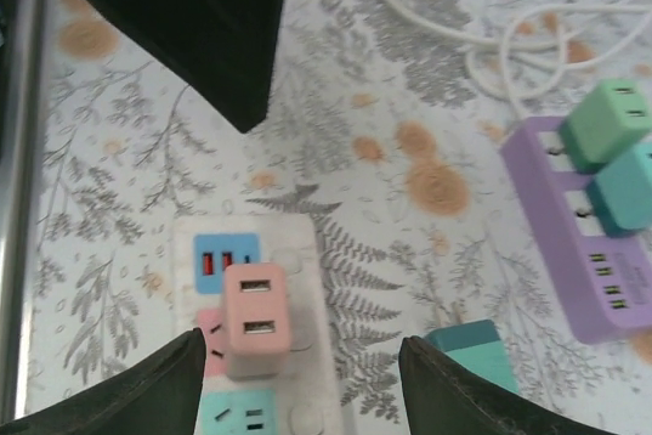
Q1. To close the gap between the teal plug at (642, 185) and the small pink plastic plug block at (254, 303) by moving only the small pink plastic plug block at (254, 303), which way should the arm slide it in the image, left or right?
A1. Right

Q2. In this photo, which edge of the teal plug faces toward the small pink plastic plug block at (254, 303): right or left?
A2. Left

